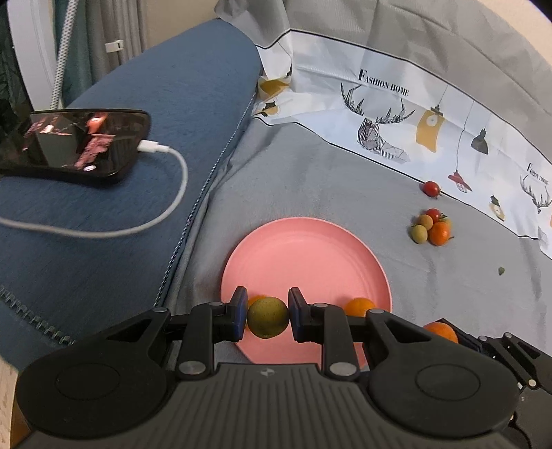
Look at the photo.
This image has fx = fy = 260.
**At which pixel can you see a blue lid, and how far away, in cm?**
not found

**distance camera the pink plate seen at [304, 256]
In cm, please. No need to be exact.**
31 cm

